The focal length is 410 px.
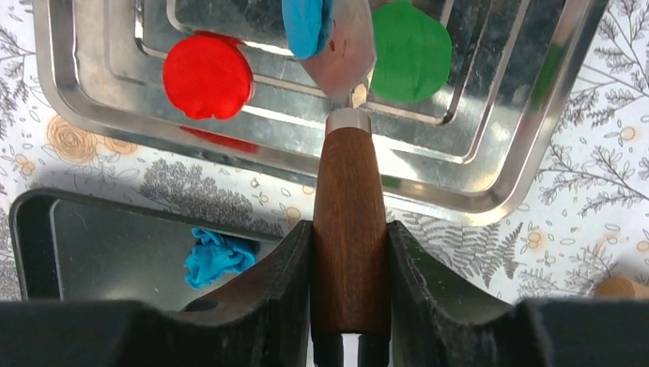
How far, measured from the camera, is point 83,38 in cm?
29.1

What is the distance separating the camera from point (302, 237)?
121 mm

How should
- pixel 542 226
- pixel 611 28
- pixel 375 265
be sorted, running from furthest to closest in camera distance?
pixel 542 226, pixel 611 28, pixel 375 265

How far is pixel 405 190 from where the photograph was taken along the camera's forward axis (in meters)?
0.29

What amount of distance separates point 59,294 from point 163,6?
0.918ft

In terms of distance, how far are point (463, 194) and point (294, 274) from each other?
21.9 centimetres

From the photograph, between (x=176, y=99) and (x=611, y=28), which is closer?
(x=611, y=28)

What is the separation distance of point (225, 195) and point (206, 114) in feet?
0.21

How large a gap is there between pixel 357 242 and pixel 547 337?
0.09 meters

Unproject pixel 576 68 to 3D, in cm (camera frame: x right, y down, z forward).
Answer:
(15.4, -7.0, 23.5)

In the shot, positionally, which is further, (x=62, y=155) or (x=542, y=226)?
(x=62, y=155)

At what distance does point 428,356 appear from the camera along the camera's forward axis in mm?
61

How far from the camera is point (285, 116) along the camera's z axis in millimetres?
288

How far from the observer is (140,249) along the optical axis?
0.35m

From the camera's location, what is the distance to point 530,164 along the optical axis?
0.26 meters

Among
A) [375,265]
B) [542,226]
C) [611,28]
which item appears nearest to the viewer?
[375,265]

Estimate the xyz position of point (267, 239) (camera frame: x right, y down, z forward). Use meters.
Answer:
(-0.043, 0.043, 0.318)

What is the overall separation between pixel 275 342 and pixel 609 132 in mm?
277

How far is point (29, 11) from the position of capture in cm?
29.0

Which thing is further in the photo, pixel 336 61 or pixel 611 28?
pixel 611 28

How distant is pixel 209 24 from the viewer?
0.27m

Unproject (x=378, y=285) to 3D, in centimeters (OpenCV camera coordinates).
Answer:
(1.6, 2.9, 11.4)

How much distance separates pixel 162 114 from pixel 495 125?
0.24m
